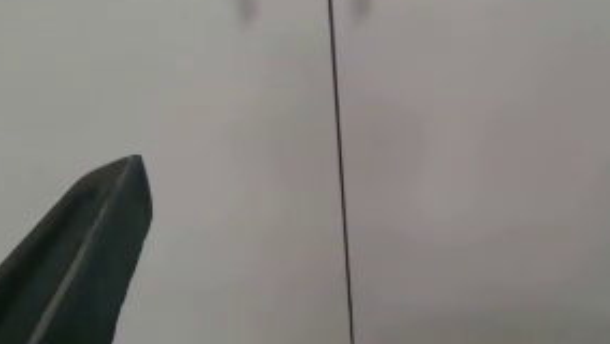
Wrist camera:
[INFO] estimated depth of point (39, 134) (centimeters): 60.5
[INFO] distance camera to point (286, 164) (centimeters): 61.5
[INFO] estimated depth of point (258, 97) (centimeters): 57.3
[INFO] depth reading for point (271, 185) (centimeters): 63.1
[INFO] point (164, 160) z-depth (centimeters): 61.6
